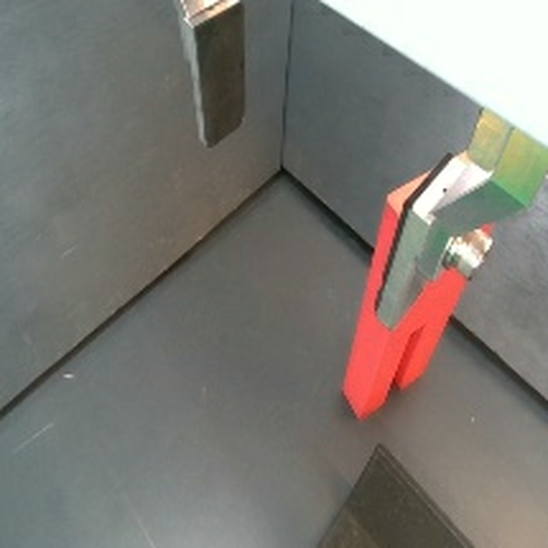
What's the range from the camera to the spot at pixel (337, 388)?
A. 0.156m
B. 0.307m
B.
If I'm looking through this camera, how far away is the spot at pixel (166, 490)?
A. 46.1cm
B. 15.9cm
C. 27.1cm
C.
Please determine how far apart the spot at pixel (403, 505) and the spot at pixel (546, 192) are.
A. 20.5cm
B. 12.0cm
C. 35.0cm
A.
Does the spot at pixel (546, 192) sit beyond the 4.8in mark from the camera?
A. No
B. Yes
B.
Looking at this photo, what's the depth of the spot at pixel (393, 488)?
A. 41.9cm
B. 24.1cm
B.
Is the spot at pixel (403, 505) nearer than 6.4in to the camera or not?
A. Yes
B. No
B.
